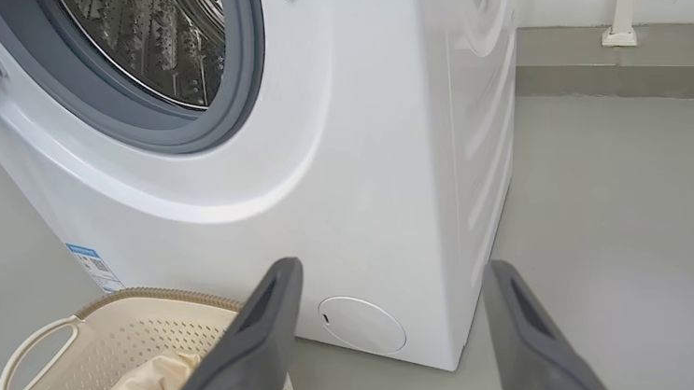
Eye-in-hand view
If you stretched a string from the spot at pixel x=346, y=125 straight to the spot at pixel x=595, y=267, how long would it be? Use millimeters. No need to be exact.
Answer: 442 mm
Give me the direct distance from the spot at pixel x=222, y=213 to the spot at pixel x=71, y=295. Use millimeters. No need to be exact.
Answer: 454 mm
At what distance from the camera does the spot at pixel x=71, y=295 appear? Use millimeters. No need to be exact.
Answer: 757 mm
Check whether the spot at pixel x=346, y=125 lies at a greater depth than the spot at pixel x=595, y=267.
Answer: no
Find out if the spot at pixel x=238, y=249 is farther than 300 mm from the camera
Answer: yes
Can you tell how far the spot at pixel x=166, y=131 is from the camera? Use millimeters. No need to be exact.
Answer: 440 mm
